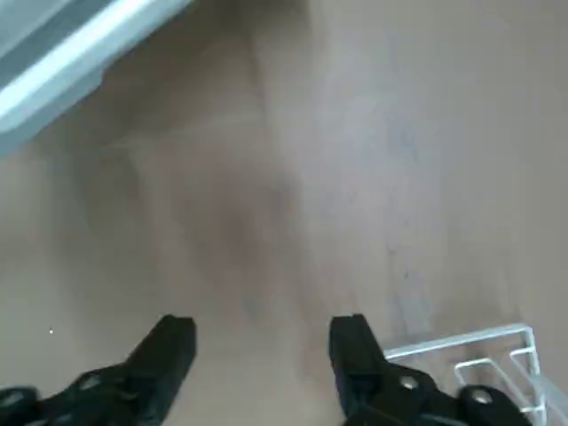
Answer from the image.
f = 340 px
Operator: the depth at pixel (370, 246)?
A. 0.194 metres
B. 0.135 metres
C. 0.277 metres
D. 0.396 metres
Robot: D
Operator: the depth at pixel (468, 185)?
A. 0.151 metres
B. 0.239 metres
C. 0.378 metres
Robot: C
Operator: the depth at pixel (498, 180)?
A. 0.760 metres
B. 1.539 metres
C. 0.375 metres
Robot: C
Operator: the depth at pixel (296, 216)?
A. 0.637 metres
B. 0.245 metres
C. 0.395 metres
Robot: C
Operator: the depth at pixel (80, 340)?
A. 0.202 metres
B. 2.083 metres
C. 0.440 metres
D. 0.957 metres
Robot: C
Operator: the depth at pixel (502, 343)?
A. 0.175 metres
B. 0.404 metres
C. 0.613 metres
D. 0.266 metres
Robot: B
